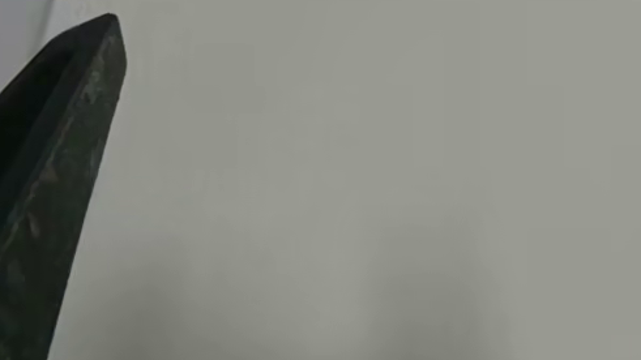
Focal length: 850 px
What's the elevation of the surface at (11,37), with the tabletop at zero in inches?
0.7 inches
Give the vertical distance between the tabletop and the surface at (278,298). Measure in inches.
0.0 inches
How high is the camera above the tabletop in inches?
11.5 inches
